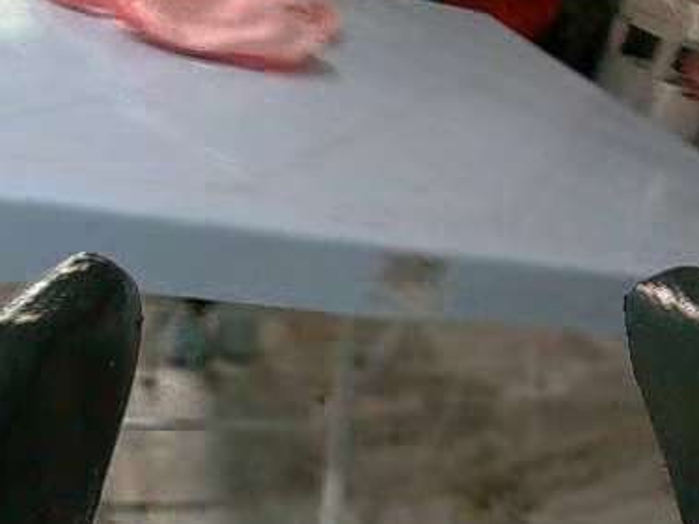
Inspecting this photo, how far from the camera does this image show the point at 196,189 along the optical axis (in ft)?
1.054

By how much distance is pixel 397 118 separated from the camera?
49.4 cm

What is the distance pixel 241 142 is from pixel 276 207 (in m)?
0.074

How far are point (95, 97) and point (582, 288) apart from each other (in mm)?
262

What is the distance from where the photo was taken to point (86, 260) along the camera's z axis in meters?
0.094

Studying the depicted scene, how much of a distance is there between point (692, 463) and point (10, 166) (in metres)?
0.278

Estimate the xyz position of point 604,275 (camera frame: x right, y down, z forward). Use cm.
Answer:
(12.1, 0.6, 36.3)

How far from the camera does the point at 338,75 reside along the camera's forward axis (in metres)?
0.548

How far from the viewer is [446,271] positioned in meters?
0.339

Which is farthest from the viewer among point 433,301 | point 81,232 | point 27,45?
point 27,45

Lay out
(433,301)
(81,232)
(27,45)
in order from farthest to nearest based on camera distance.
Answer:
(27,45), (433,301), (81,232)

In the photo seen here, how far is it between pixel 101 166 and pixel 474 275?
171 millimetres

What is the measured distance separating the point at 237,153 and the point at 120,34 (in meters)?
0.190

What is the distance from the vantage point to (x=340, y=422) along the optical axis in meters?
0.920

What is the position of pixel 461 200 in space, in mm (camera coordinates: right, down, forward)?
(58, -32, 394)

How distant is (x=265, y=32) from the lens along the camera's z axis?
52.2 centimetres

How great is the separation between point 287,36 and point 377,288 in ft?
0.868

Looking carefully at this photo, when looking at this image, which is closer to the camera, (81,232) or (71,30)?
(81,232)

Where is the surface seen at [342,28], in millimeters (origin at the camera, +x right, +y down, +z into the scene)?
(-8, -220, 707)

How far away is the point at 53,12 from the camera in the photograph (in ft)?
1.646

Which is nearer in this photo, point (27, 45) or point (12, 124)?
point (12, 124)

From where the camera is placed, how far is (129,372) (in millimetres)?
100
